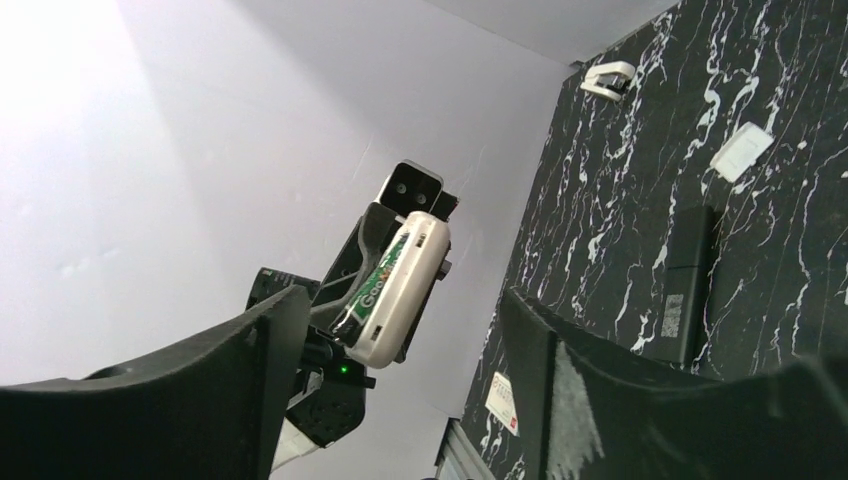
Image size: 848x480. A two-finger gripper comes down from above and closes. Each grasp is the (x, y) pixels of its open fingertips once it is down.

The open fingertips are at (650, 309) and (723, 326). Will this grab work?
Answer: Yes

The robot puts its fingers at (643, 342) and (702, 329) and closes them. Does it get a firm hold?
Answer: No

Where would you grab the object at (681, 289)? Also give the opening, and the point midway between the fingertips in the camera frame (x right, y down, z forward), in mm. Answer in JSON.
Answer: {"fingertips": [[654, 302], [723, 296]], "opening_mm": 78, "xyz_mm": [248, 53, 409]}

